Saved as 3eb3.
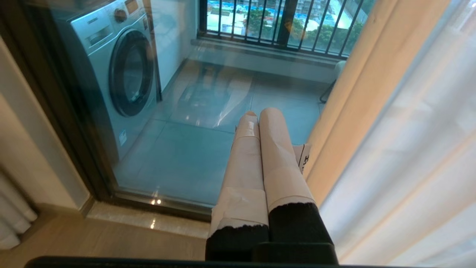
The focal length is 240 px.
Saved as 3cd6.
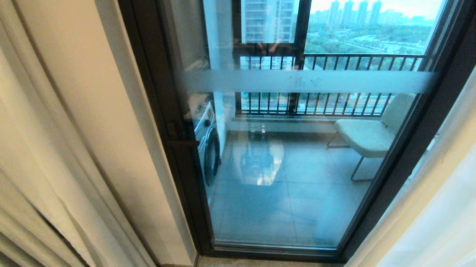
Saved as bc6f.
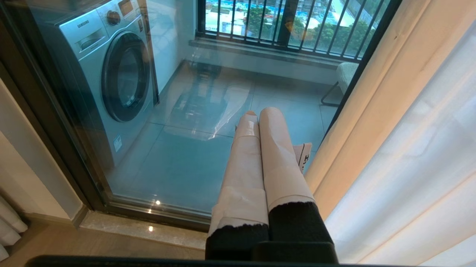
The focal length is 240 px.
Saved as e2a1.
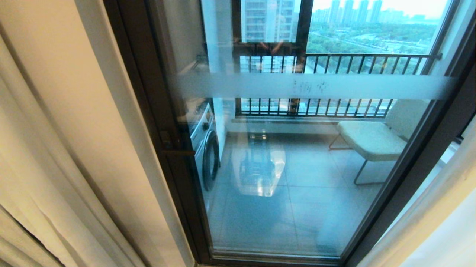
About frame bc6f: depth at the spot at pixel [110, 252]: 1100 millimetres
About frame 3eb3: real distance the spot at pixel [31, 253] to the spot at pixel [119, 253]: 409 millimetres
